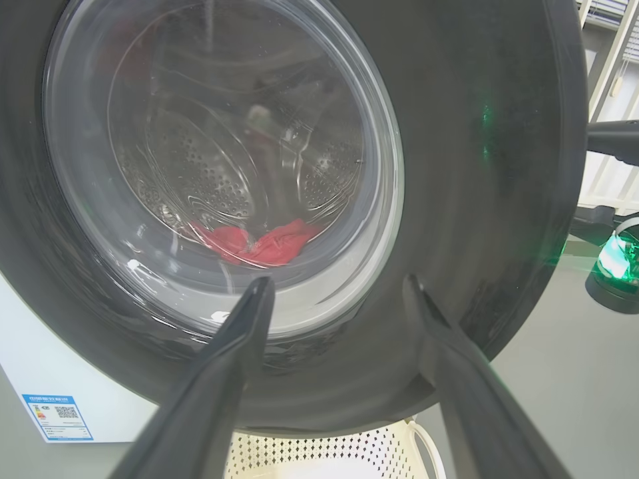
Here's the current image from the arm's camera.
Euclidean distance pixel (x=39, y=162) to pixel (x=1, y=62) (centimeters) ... 8.4
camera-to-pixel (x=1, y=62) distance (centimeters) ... 25.7
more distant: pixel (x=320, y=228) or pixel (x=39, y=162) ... pixel (x=320, y=228)
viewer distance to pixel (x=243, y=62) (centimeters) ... 31.9
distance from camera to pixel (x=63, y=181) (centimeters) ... 32.3
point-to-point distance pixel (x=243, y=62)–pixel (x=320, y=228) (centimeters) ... 19.2
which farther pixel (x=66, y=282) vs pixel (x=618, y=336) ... pixel (x=618, y=336)
